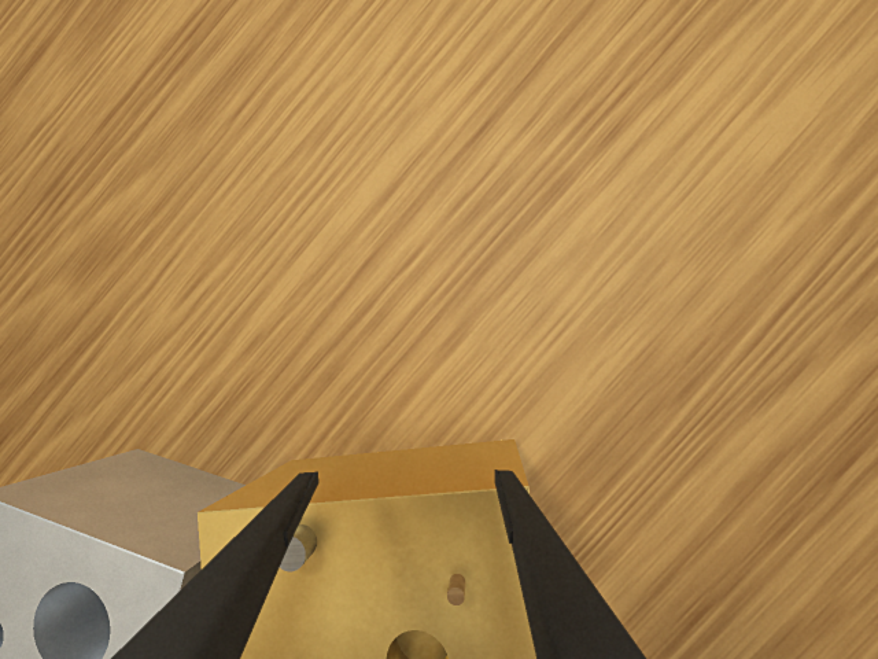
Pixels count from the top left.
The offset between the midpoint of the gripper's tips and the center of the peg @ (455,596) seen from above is 50 millimeters.
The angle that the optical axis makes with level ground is 82 degrees.
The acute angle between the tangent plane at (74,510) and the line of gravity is 0 degrees.
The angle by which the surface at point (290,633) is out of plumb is 90 degrees.
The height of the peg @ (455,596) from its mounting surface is 8 millimeters.
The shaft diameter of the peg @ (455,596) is 6 millimeters.
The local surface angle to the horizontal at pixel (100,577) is 0 degrees.
